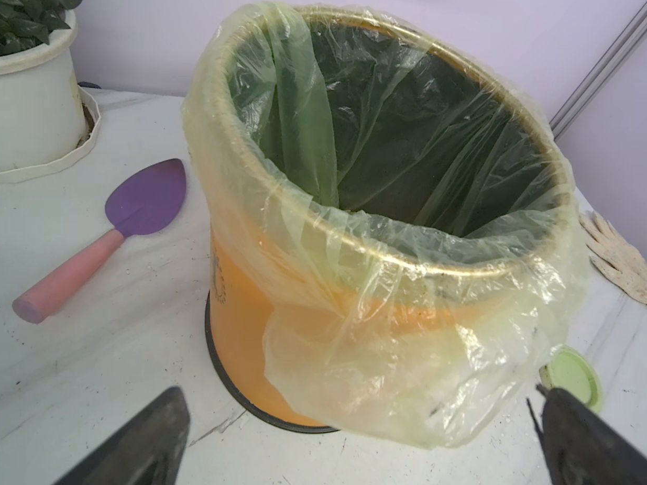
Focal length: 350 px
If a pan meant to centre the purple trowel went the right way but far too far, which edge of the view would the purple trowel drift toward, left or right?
right

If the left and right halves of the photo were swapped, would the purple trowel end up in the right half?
yes

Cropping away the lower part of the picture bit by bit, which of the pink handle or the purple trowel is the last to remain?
the purple trowel

